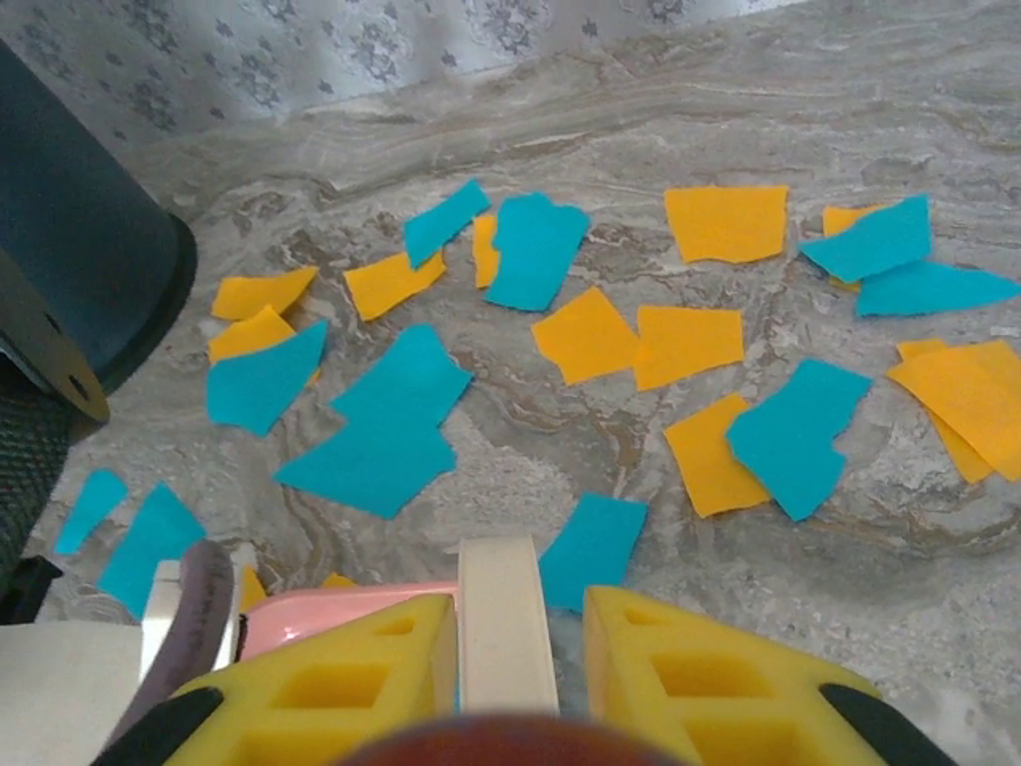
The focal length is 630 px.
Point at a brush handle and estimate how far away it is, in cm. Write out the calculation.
Position in the image: (508, 615)
Opposite edges: (460, 627), (548, 624)
Apparent size = sqrt((548 - 460)^2 + (627 - 624)^2) = 88 px
Physical size ≈ 1.3 cm
Depth = focal length * physical size / apparent size = 630 * 1.3 / 88 = 9.3 cm
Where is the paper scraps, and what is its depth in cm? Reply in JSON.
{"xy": [638, 343], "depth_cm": 31.8}
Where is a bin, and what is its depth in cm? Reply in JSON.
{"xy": [64, 256], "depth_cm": 37.6}
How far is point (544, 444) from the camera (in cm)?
30.1
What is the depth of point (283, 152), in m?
0.53
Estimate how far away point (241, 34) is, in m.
0.51
